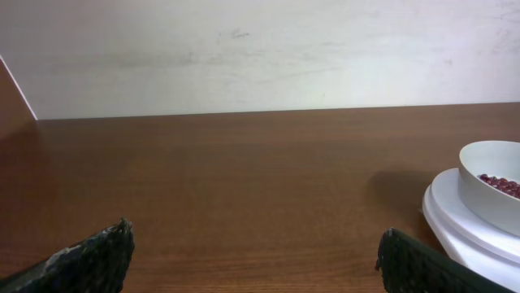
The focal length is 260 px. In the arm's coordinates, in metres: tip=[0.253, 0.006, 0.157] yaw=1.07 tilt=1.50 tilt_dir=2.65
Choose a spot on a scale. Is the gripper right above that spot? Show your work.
Scale: pixel (481, 247)
Where the gripper would land: below the image
Error right in the image: about 0.202 m
Error up in the image: about 0.103 m
Image right, in the arm's axes = (cos(yaw), sin(yaw)) = (cos(1.07), sin(1.07)) = (0.480, 0.877)
Image up, in the arm's axes = (-sin(yaw), cos(yaw)) = (-0.877, 0.480)
Move = error right * image right + error up * image up = 0.202 * (0.480, 0.877) + 0.103 * (-0.877, 0.480) = (0.007, 0.227) m
Target = tip + move = (0.253, 0.006) + (0.007, 0.227) = (0.260, 0.233) m
Length of the move = sqrt(0.007^2 + 0.227^2) = 0.227 m
Lined up (within 0.02 m)? 0.227 >= 0.02, so no
